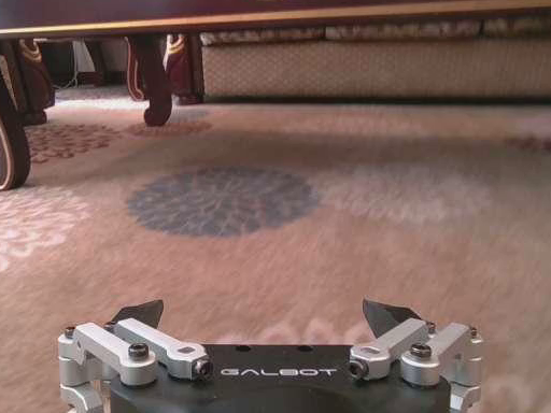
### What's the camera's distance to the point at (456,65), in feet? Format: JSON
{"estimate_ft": 5.4}

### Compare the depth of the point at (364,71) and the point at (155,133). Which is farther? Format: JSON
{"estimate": "point at (364,71)"}

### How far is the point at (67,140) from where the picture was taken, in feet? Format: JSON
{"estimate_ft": 4.3}

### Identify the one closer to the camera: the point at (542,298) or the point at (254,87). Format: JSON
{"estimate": "point at (542,298)"}

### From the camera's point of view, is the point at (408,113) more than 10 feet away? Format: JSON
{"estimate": false}

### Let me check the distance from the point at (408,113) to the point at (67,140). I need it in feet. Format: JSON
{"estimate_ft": 4.0}

